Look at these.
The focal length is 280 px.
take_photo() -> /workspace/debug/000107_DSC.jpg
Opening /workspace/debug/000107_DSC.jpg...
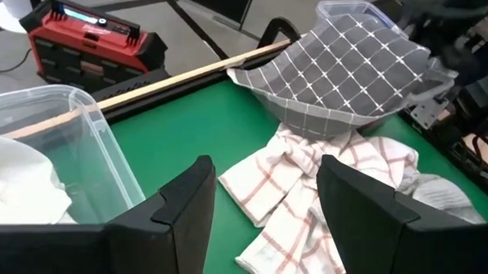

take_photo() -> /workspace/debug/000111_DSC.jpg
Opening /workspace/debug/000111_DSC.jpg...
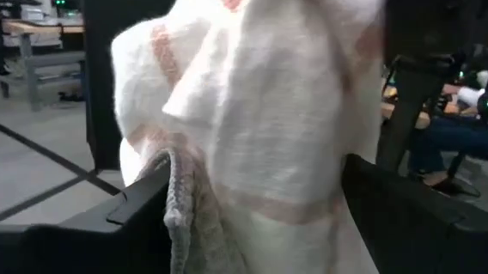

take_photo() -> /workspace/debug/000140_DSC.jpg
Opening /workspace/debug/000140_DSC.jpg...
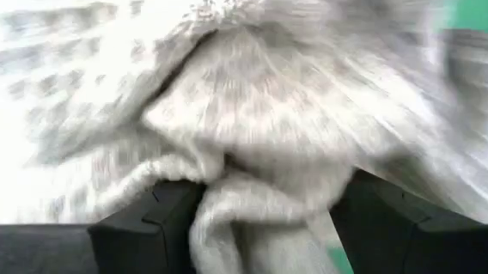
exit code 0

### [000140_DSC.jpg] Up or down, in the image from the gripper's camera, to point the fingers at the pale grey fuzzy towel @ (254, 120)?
Up

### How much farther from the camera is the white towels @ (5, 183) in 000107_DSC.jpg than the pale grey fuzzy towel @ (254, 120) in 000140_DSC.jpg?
5.9 inches

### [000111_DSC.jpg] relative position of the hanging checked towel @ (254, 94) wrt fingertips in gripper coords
Left 0.2 inches; up 1.3 inches; back 0.4 inches

